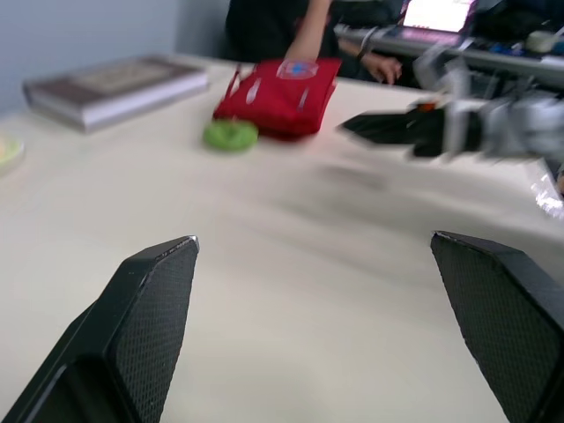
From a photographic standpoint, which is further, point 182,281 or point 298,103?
point 298,103

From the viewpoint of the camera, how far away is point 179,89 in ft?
2.07

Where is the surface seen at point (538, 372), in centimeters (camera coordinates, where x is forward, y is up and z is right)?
(6.1, -2.8, 4.5)

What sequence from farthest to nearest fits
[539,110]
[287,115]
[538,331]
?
[287,115], [539,110], [538,331]

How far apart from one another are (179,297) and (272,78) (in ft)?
1.77

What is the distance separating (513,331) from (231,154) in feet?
1.44

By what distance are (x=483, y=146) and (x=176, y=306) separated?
15.47 inches

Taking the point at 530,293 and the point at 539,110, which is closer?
the point at 530,293

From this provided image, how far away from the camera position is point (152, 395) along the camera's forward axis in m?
0.07

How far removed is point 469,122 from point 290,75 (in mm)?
317

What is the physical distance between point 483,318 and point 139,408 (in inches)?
2.89

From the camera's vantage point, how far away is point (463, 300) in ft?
0.28

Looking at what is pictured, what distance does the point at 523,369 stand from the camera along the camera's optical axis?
65mm

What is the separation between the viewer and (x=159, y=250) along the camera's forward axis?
82 millimetres

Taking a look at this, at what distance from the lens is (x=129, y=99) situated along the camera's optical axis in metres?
0.55

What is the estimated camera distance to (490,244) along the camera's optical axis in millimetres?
81

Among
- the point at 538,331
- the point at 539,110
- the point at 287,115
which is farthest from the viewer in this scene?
the point at 287,115

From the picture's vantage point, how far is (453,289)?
0.301ft

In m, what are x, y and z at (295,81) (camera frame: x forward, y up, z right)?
(0.562, 0.219, 0.015)

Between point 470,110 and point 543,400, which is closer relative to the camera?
point 543,400

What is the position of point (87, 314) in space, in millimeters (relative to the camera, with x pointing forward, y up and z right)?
(64, -19, -37)

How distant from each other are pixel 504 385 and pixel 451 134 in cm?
35.9

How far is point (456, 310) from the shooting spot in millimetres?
91
